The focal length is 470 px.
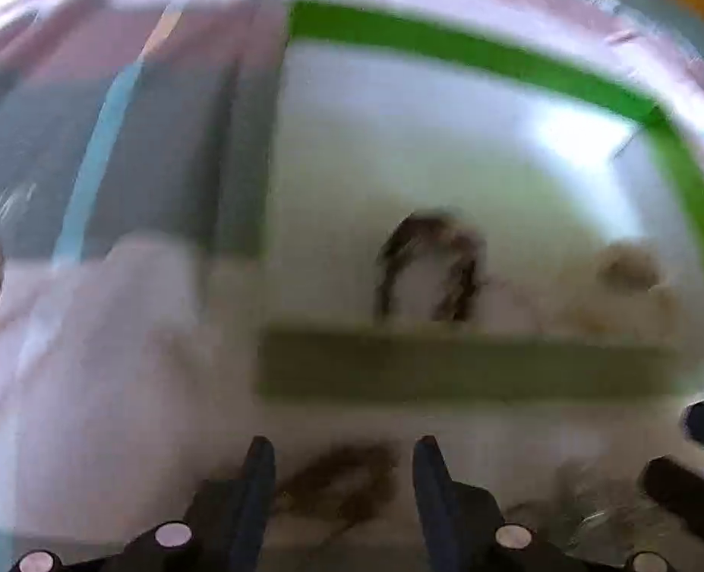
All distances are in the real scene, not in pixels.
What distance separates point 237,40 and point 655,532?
414 mm

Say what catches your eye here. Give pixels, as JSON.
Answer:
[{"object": "dark bracelet", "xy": [339, 482]}]

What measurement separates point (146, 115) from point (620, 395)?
311 millimetres

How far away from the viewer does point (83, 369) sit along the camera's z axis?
6.56 inches

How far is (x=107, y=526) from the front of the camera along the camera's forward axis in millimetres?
142

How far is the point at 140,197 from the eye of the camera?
0.220 m

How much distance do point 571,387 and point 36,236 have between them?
265 mm

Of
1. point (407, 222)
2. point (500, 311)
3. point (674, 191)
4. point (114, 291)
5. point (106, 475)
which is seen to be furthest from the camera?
point (674, 191)

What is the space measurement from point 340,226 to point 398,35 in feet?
0.410

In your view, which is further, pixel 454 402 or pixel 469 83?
pixel 469 83

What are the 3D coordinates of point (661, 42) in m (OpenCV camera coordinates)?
(0.511, -0.419, 0.576)

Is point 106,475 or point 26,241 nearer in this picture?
point 106,475

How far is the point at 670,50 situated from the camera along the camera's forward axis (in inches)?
22.61

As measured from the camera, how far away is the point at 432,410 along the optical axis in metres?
0.194

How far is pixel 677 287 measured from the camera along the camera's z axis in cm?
26.7

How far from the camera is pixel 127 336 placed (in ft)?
0.585

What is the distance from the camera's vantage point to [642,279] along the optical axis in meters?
0.235

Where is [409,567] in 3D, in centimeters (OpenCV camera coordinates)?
(2.4, 11.0, 15.9)
